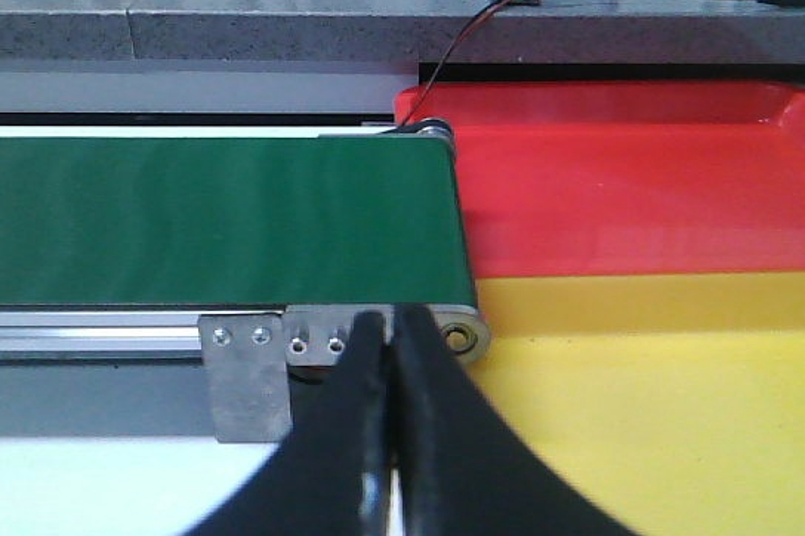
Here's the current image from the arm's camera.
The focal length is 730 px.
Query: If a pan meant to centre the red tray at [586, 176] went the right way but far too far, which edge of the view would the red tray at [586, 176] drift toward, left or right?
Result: left
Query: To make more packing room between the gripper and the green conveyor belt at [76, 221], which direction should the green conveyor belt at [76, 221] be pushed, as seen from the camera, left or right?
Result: left
